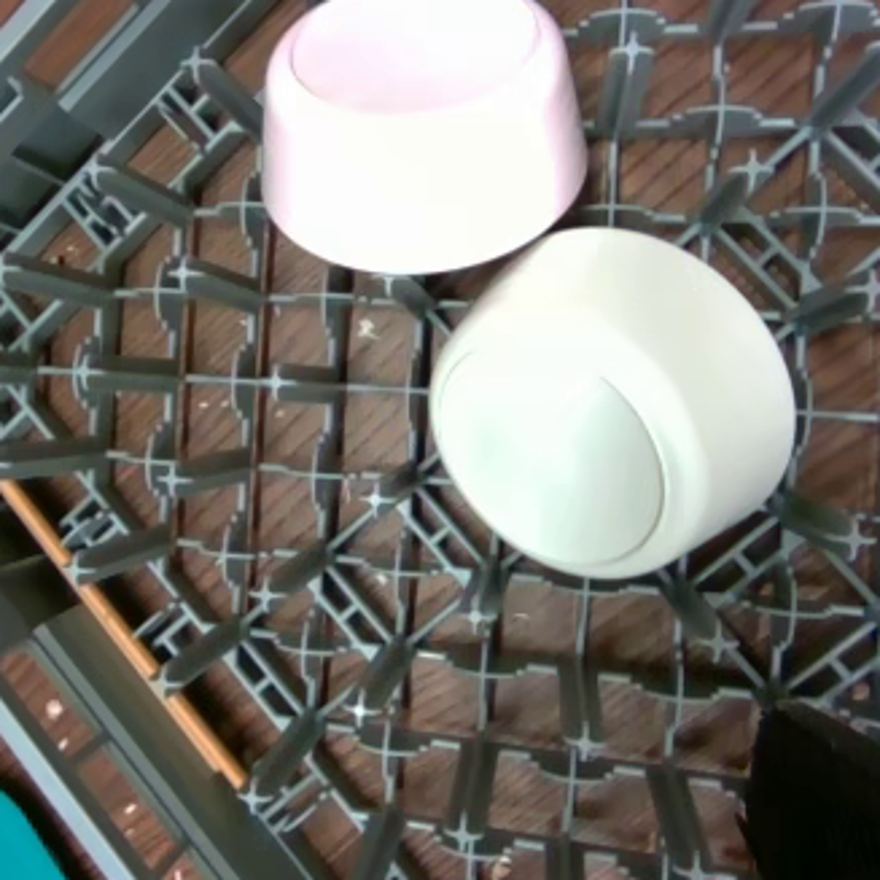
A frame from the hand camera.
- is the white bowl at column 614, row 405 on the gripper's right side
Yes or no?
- Yes.
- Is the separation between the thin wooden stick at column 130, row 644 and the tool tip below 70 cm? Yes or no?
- Yes.
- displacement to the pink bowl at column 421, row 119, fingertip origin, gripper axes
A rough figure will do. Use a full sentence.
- Along the gripper's own axes, the pink bowl at column 421, row 119 is offset from the fingertips by 3 cm right, 5 cm up and 21 cm forward.
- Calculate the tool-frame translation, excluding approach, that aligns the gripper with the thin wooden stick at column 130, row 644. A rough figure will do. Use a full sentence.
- To line the gripper up with the thin wooden stick at column 130, row 644 in its own frame, it should move 9 cm left and 18 cm down.
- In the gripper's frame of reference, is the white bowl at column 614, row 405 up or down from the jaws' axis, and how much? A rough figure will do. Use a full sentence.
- For the arm to point straight at the white bowl at column 614, row 405, its up/down shift in the tool frame is 3 cm down.
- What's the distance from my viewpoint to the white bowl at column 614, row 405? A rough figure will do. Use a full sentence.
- From where the picture was taken, the white bowl at column 614, row 405 is about 25 cm away.
